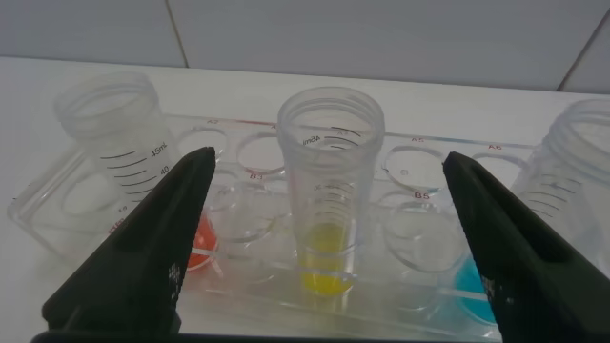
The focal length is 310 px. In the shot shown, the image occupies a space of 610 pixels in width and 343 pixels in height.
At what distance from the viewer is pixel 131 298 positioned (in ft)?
0.217

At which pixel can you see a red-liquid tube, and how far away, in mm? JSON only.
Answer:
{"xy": [129, 163], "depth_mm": 104}

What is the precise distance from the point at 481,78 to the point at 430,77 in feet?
0.162

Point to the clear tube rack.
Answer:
[418, 276]

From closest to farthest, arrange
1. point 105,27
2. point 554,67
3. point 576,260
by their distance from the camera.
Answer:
1. point 576,260
2. point 554,67
3. point 105,27

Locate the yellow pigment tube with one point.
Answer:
(328, 191)

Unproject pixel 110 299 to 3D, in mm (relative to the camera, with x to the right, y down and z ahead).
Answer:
(-41, 26, 64)

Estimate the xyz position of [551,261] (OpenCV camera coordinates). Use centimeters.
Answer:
(6.0, 2.1, 7.4)

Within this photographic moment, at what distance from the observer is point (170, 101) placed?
0.316m

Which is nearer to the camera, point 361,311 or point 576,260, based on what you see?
point 576,260

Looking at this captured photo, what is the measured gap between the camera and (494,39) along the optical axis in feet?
0.921

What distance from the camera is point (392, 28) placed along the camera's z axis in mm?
290

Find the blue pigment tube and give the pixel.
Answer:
(577, 219)

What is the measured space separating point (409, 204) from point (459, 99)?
152 millimetres

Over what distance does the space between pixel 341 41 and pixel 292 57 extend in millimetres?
55

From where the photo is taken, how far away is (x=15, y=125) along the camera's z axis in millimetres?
296

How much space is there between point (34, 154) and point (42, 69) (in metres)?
0.176

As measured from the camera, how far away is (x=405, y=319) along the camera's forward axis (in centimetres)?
16.4

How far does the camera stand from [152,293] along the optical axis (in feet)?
0.244

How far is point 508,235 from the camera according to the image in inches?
3.21

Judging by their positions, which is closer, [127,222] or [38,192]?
[127,222]
